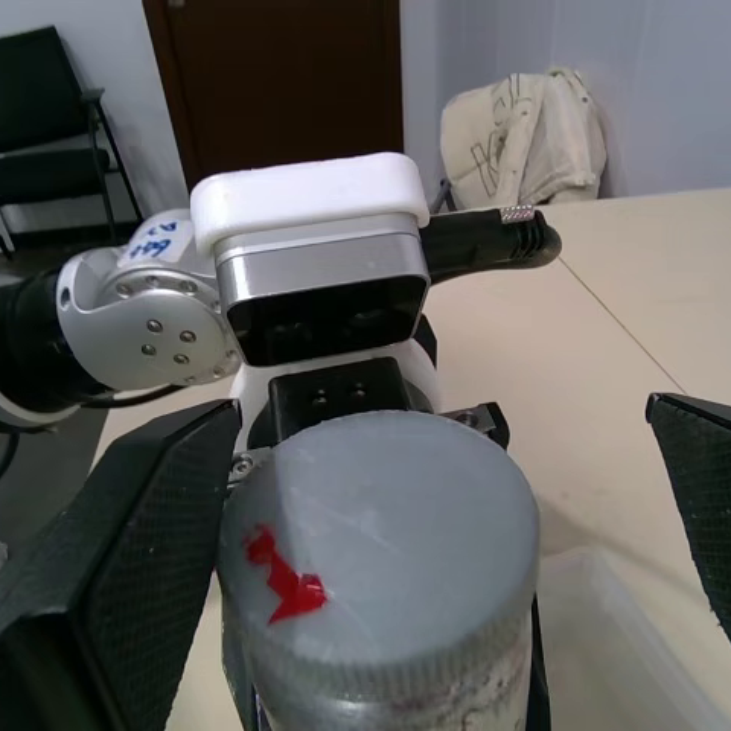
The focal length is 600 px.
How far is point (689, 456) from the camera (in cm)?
9.0
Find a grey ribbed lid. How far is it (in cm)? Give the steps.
Location: (411, 513)
Edges: (221, 542), (536, 563)
Apparent span = √((536 - 221)² + (563 - 542)²) = 316 px
True span ≈ 4.4 cm
Distance = focal length × true span / apparent span = 600 × 4.4 / 316 = 8.4 cm
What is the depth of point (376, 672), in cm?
6.7
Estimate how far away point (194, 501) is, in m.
0.08
